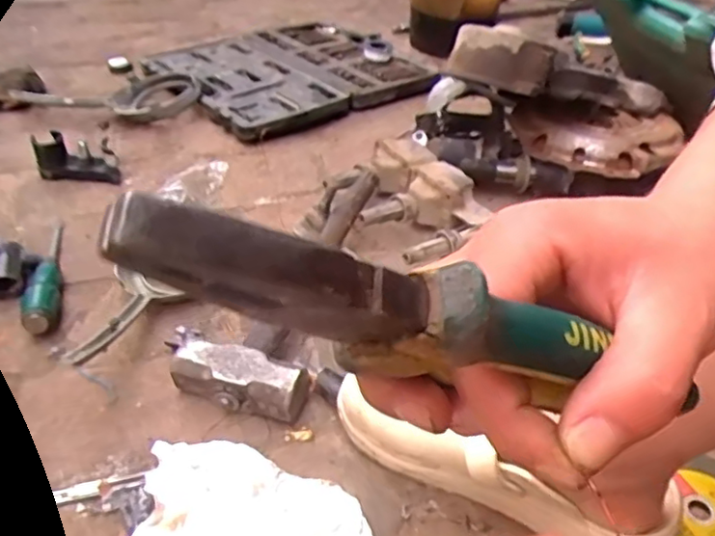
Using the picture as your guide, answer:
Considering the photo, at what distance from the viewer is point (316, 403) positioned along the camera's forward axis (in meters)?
0.528

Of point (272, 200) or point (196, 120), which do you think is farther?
point (196, 120)

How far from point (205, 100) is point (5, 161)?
10.42 inches

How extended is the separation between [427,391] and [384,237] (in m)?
0.538

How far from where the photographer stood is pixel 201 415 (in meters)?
0.520

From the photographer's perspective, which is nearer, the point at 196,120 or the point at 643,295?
the point at 643,295

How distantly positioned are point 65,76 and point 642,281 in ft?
3.283

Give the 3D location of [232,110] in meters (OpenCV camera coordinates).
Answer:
(-0.173, -0.218, 0.884)

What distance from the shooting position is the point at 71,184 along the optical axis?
75.4cm

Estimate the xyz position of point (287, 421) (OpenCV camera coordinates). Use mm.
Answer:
(-56, 123, 512)

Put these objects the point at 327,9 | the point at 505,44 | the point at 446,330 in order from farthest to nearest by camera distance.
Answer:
the point at 327,9, the point at 505,44, the point at 446,330

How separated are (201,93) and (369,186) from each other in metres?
0.320

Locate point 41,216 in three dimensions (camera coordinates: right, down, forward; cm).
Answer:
(-34.8, -5.7, 70.4)

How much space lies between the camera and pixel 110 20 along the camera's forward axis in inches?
46.48

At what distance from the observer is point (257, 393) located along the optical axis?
504mm

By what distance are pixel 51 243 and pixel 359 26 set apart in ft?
2.804

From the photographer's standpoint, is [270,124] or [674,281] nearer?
[674,281]

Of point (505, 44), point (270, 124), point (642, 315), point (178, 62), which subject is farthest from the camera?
point (178, 62)

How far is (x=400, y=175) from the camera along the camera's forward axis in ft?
2.453

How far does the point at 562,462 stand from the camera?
0.529 ft

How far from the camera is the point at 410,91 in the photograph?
99.7cm

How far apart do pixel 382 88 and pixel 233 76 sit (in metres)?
0.228

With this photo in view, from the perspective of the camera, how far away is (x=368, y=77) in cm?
100.5
